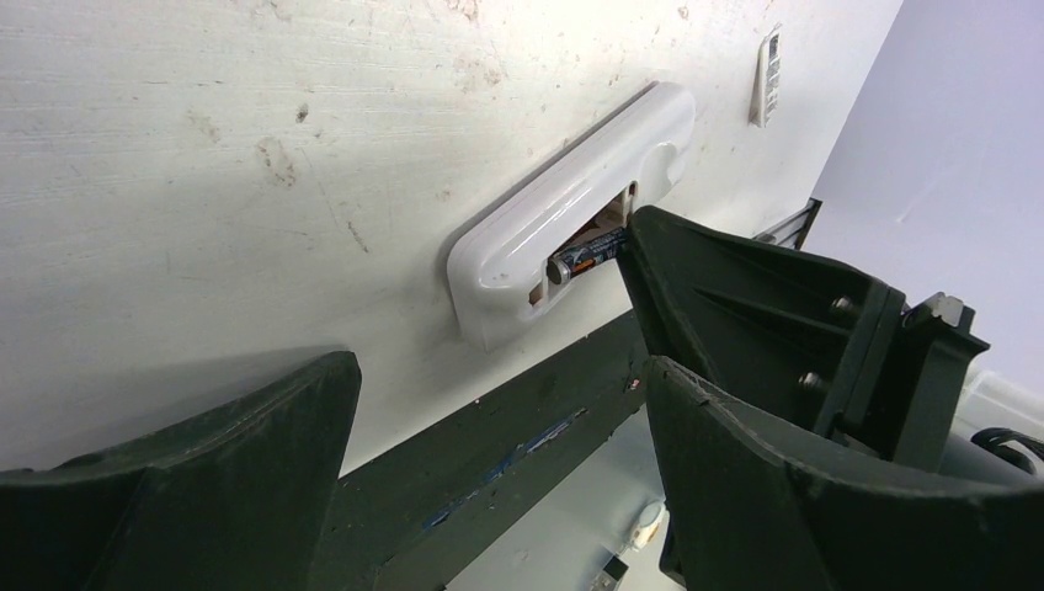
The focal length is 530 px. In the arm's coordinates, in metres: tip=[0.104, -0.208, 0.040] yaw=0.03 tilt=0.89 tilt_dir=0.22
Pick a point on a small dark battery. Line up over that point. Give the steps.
Small dark battery: pixel (581, 257)
Where the gripper would land: (417, 308)
Gap right in the picture: about 0.056 m
Gap up in the picture: about -0.002 m
Picture right, in the arm's axes = (cos(yaw), sin(yaw)) = (cos(0.03), sin(0.03)) = (1.000, 0.030)
Picture up, in the arm's axes = (-sin(yaw), cos(yaw)) = (-0.030, 1.000)
Move = gap right * picture right + gap up * picture up = 0.056 * (1.000, 0.030) + (-0.002) * (-0.030, 1.000) = (0.056, 0.000) m
Target = tip + move = (0.104, -0.208) + (0.056, 0.000) = (0.160, -0.208) m
Length of the move = sqrt(0.056^2 + 0.000^2) = 0.056 m
Lined up already (within 0.02 m)? 0.056 >= 0.02, so no
